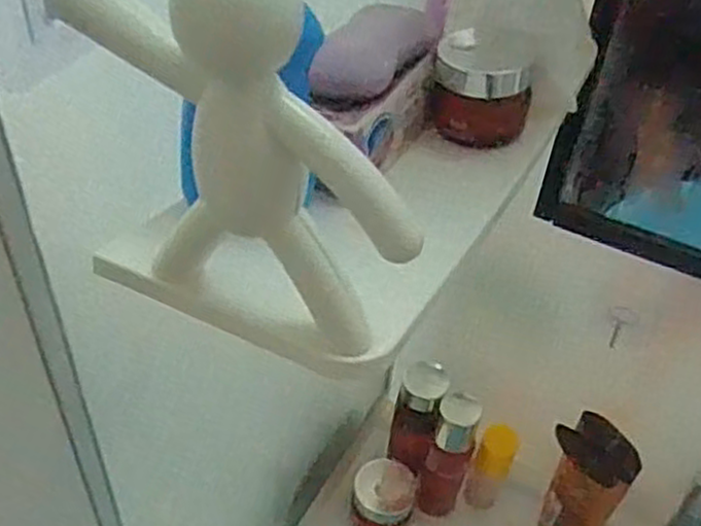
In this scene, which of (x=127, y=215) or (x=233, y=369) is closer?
(x=127, y=215)

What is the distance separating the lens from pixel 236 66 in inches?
8.42

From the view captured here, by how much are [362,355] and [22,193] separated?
0.408 feet

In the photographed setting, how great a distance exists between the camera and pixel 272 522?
66.5 cm

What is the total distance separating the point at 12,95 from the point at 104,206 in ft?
0.209

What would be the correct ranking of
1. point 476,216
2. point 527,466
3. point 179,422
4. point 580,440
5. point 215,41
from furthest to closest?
point 527,466 → point 580,440 → point 179,422 → point 476,216 → point 215,41

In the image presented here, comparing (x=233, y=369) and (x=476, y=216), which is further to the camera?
(x=233, y=369)

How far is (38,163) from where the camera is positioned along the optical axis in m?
0.262

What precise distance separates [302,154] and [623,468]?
1.684 feet

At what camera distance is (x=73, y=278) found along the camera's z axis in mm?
298

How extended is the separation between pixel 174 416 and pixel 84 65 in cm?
24.3

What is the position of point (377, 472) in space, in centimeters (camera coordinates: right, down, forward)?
(2.7, 21.4, 79.3)

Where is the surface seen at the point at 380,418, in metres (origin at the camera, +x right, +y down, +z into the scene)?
(0.032, 0.167, 0.836)

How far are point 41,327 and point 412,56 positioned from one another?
0.213 metres

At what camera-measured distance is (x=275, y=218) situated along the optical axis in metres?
0.242

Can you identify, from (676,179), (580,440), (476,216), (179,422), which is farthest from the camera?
(676,179)

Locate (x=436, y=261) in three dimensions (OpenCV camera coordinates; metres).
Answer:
(0.035, 0.000, 0.320)

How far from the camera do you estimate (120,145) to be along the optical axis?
292 mm

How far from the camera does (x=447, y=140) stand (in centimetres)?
39.5

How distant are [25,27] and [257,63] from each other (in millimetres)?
74

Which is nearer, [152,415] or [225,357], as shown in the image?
[152,415]

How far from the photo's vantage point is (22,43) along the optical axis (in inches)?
9.31

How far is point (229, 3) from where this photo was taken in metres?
0.208
